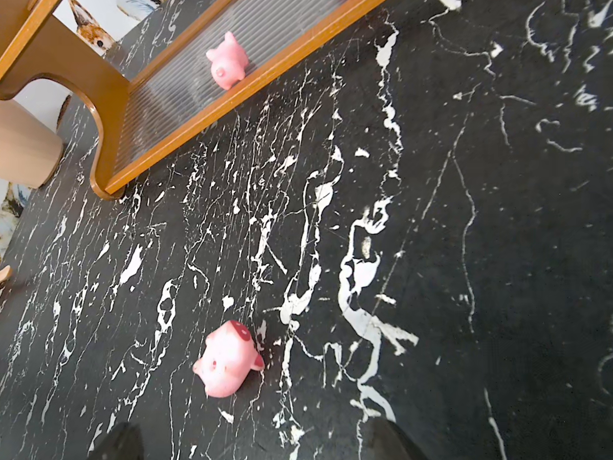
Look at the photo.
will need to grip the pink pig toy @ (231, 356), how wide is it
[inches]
1.5
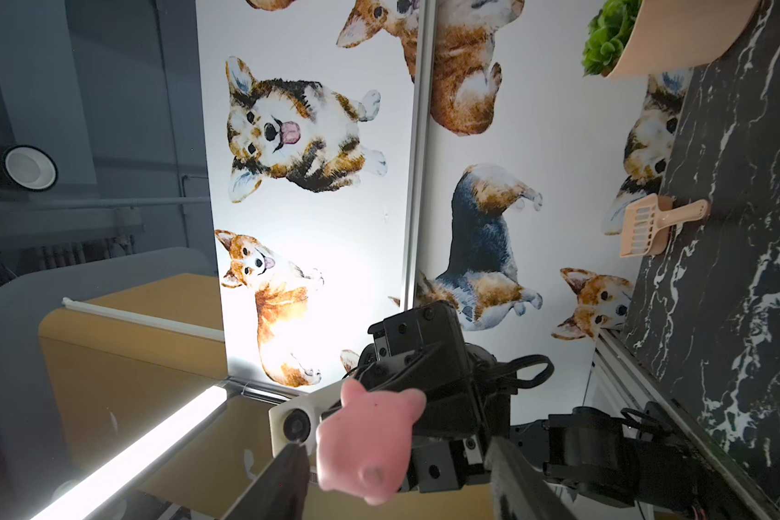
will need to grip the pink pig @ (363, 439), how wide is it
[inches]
1.3
